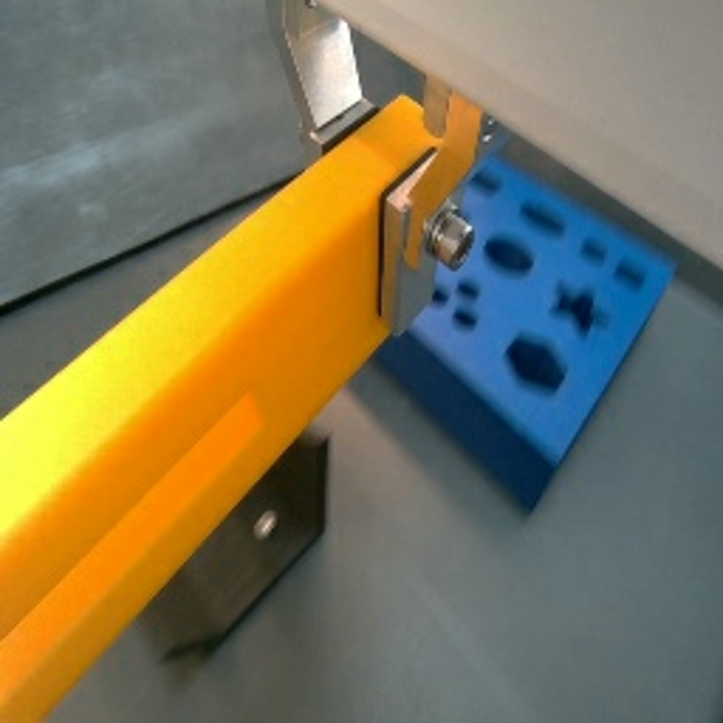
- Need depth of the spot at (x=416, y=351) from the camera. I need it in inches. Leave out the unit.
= 12.7
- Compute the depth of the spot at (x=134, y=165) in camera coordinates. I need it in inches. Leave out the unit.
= 16.5
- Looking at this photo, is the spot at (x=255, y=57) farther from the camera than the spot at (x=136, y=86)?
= Yep
